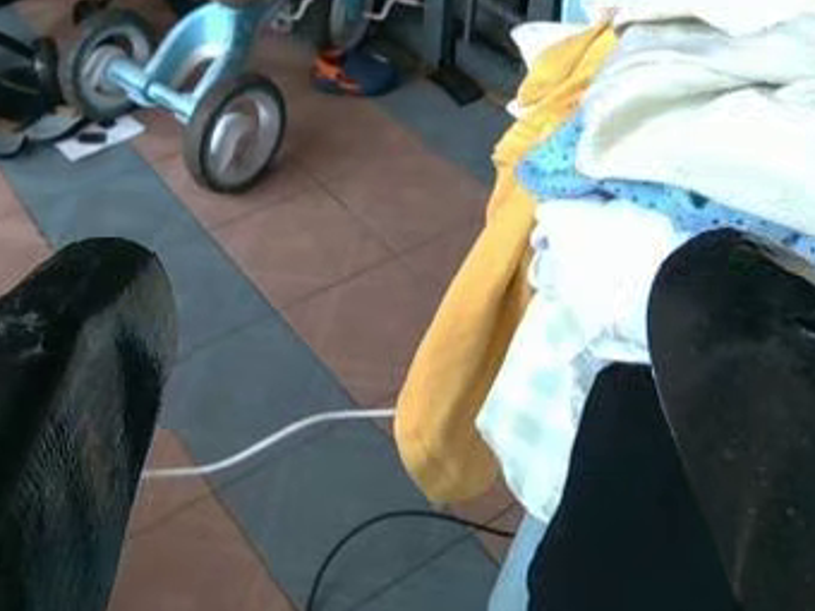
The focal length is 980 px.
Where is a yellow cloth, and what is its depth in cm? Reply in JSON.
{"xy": [473, 305], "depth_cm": 45.7}
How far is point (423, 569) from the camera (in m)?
0.955
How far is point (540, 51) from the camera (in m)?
0.537
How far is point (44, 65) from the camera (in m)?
1.460
